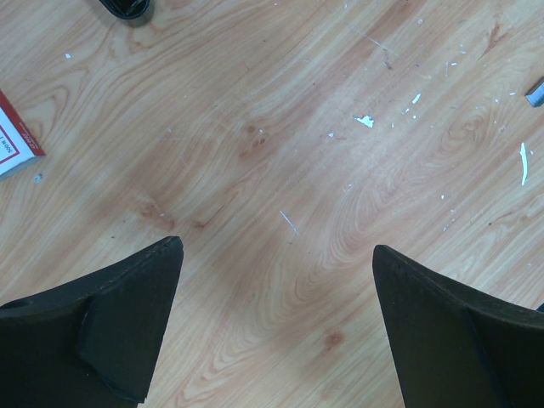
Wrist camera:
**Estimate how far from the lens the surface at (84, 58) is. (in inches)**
8.5 inches.

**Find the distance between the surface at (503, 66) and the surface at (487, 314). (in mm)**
255 millimetres.

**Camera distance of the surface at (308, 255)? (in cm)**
25.4 centimetres.

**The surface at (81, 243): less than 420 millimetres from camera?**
Yes.

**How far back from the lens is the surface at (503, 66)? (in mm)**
251 millimetres.

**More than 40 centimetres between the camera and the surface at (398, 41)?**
No.

